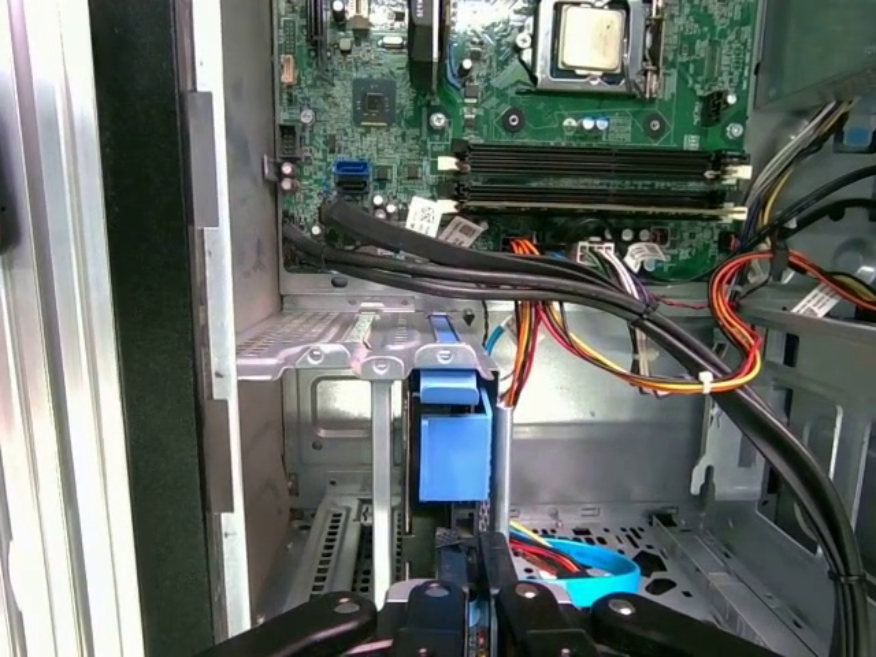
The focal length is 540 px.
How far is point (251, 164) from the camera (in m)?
0.24
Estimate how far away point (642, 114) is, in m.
0.28
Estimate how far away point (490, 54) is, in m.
0.27
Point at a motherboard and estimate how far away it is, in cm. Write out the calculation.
Position in the image: (557, 123)
Opposite edges: (278, 138), (743, 138)
Size in the image = 743 - 278 = 465 px
True size ≈ 24.2 cm
Depth = focal length × true size / size in the image = 540 × 24.2 / 465 = 28.1 cm
